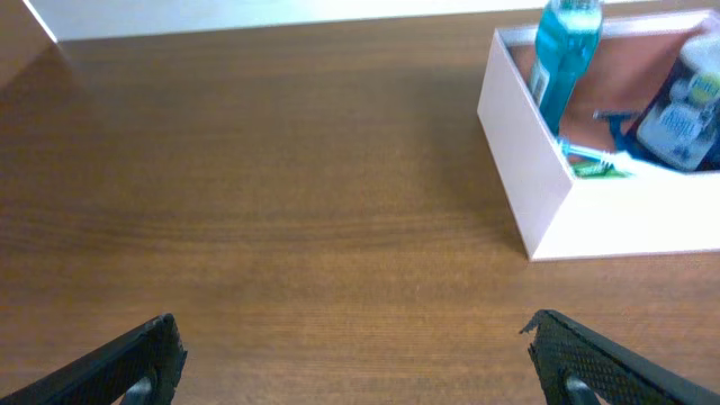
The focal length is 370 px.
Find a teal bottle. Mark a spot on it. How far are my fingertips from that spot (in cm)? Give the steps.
Where the fingertips would meet: pixel (357, 332), depth ≈ 9.5 cm
Teal bottle: pixel (570, 23), depth ≈ 25.2 cm
Forward = object depth - fingertip depth = 25.2 - 9.5 = 15.7 cm
Right of the fingertips ≈ 14.8 cm
Down from the fingertips ≈ -16.0 cm
Total distance = sqrt(forward^2 + right^2 + down^2) = sqrt(15.7^2 + 14.8^2 + (-16.0)^2) = 26.9 cm
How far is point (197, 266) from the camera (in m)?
0.31
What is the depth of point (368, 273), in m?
0.29
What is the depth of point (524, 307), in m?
0.26
